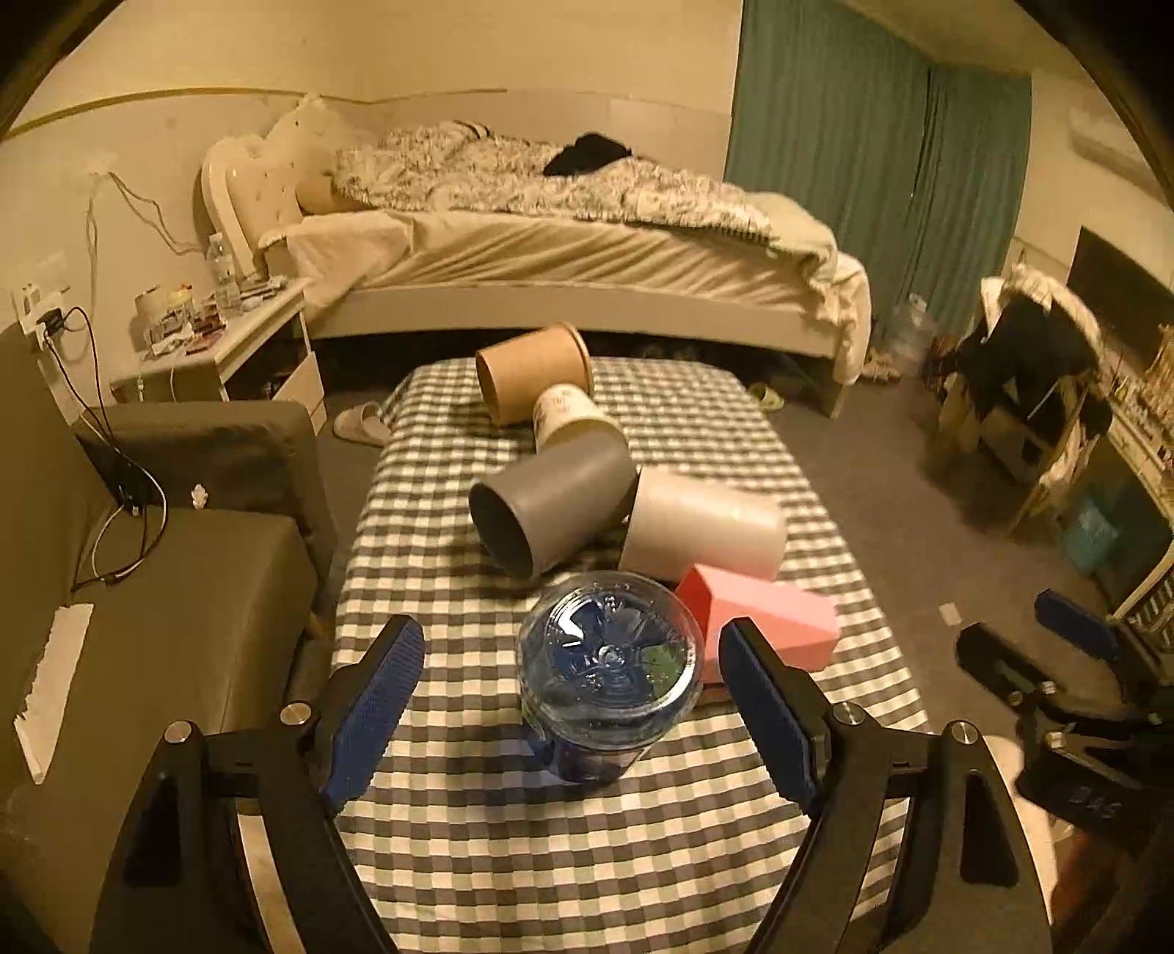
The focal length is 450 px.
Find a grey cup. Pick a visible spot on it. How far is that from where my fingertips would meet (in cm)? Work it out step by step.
Where the fingertips would meet: pixel (571, 620), depth ~ 13.1 cm
Grey cup: pixel (536, 511), depth ~ 26.4 cm
Forward = object depth - fingertip depth = 26.4 - 13.1 = 13.3 cm
Right of the fingertips ~ -2.1 cm
Down from the fingertips ~ -2.9 cm
Distance = sqrt(forward**2 + right**2 + down**2) = sqrt(13.3**2 + (-2.1)**2 + (-2.9)**2) = 13.8 cm
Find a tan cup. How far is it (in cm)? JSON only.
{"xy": [523, 365], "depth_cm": 38.0}
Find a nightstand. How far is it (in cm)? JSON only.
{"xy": [263, 356], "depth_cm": 102.8}
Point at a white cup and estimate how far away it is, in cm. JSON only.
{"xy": [564, 412], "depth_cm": 33.6}
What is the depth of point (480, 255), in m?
1.085
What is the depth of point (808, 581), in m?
0.314
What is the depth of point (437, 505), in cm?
34.3
